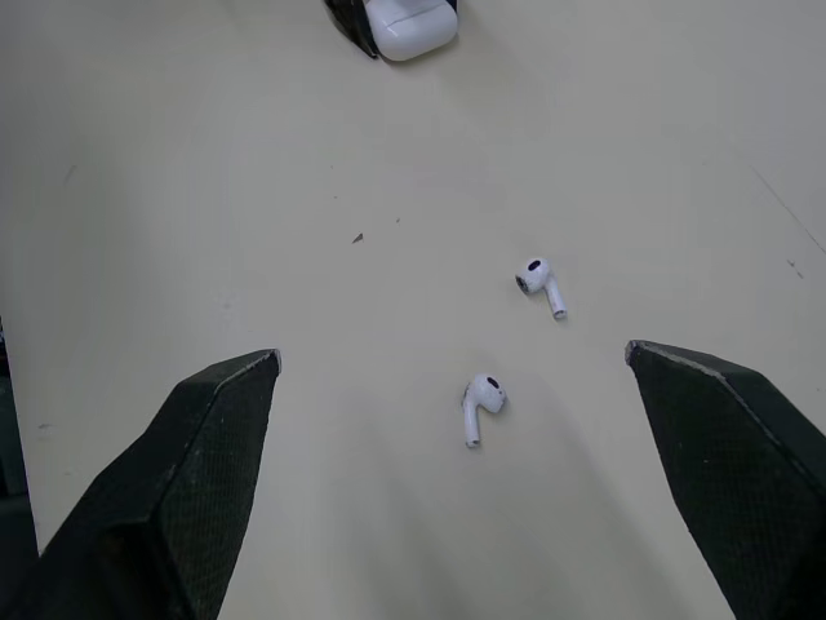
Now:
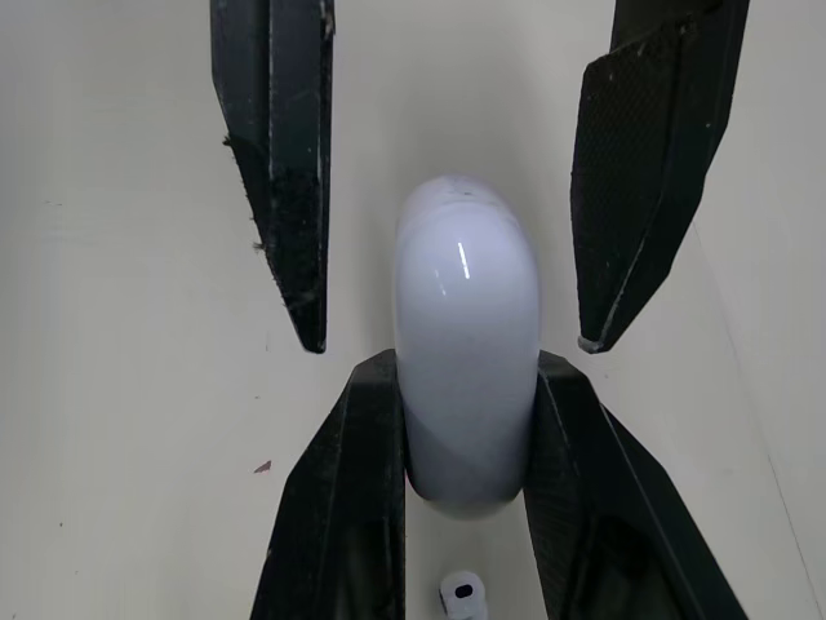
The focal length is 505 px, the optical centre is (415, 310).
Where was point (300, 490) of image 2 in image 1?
on the gripper
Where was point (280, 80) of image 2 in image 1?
moved
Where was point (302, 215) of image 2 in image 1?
moved
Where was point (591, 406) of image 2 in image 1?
on the gripper
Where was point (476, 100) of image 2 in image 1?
out of view
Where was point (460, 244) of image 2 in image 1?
out of view
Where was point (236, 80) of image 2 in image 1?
moved
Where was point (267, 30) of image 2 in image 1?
moved
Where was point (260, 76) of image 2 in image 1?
moved
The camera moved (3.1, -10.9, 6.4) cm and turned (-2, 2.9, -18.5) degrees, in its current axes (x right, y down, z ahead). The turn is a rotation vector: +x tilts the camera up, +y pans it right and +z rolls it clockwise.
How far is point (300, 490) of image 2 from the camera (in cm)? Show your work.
In image 1: it moves with the camera, so can't triangulate
Estimated depth ≈ 6.3 cm
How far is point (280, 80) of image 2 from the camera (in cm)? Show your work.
In image 1: it moved, so can't triangulate
Estimated depth ≈ 6.5 cm
